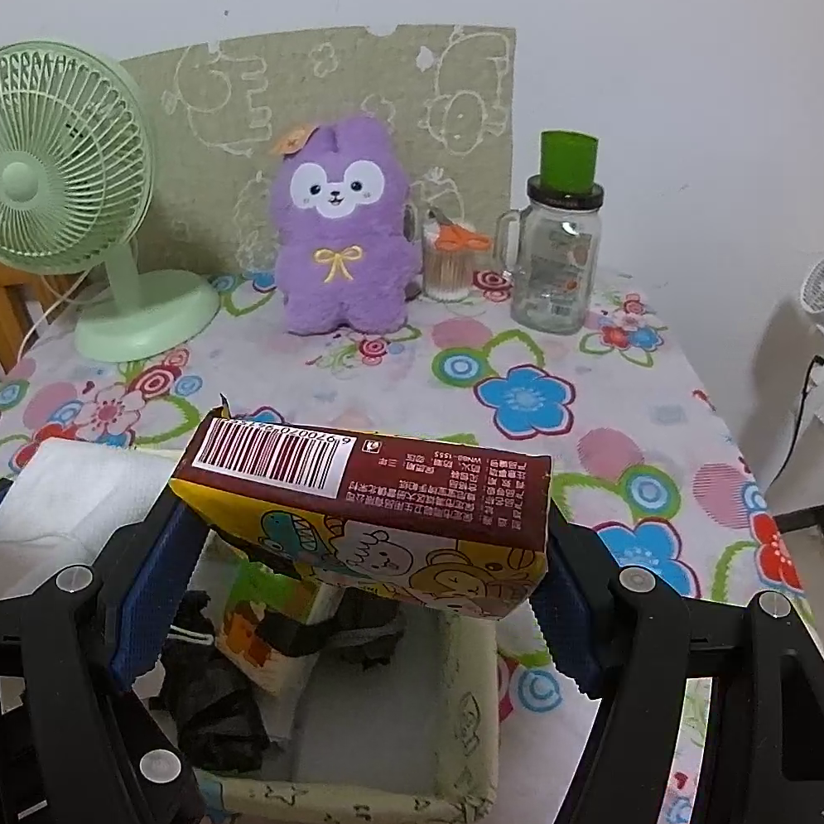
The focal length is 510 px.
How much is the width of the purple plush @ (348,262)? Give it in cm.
12.1
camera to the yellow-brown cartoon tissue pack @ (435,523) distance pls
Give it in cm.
8.2
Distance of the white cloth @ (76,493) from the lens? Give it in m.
0.116
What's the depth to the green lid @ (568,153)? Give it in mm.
383
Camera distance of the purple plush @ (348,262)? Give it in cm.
46.0
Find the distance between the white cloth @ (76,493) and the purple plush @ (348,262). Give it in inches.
14.5
